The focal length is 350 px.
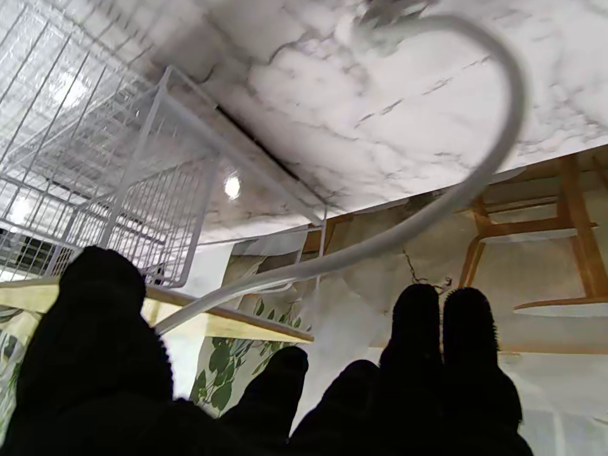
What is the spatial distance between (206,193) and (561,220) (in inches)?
19.25

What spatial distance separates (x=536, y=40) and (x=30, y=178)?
60.7 centimetres

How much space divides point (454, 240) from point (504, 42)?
0.403 metres

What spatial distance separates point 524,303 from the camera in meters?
0.453

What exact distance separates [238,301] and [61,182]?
0.537m

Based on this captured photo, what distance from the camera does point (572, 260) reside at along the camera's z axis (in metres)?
0.446

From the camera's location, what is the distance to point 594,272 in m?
0.421

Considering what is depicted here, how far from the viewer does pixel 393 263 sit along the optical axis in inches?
25.32

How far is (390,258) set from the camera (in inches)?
25.88

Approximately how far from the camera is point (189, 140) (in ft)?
1.065

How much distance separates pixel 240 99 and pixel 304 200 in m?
0.176

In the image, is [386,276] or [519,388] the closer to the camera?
[519,388]

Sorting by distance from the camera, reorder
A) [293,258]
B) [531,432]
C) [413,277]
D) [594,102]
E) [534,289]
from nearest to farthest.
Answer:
[594,102] < [531,432] < [534,289] < [413,277] < [293,258]

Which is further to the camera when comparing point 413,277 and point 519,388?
point 413,277

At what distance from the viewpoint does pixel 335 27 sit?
0.236m

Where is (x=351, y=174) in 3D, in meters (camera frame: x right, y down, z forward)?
(0.055, -0.060, 0.396)

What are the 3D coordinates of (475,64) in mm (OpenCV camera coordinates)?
(121, -115, 245)

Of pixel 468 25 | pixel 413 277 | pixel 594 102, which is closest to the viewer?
pixel 468 25

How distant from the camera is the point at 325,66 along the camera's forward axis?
0.874ft

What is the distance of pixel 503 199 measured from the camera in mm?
569

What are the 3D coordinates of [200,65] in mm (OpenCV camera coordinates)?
(-82, -129, 283)

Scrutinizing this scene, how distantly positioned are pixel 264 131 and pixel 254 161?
0.140 ft

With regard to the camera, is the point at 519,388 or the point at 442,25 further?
the point at 519,388
